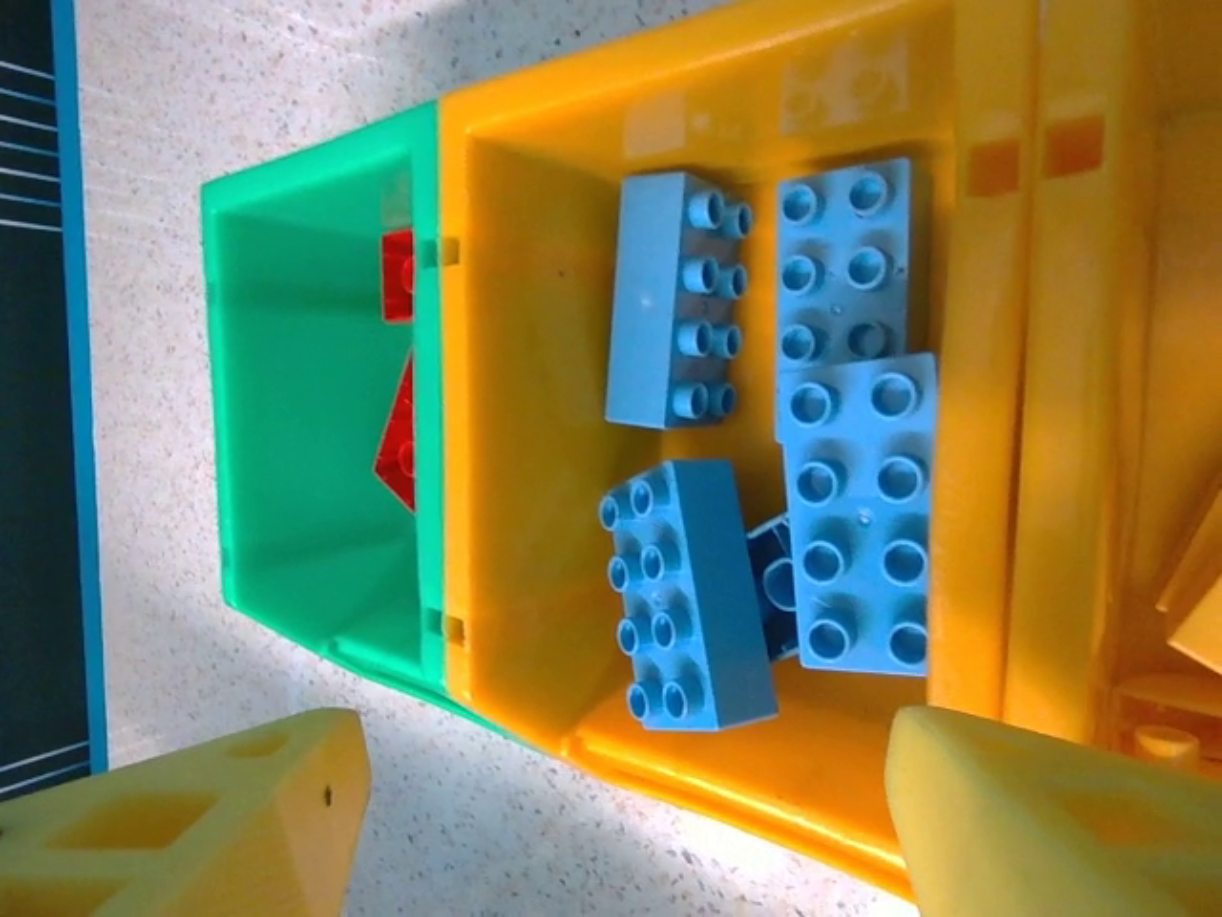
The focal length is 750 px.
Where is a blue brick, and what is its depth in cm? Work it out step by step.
Position in the image: (690, 631)
Edge pixels: (658, 466), (707, 731)
Apparent span = sqrt((707 - 658)^2 + (731 - 466)^2) = 269 px
Real span ≈ 6.3 cm
Depth = focal length * real span / apparent span = 750 * 6.3 / 269 = 17.6 cm
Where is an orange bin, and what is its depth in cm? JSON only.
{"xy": [757, 94], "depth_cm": 13.9}
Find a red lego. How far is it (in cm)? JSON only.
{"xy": [396, 453], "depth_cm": 27.9}
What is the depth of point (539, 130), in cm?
15.9
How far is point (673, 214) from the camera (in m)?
0.184
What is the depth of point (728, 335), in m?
0.200
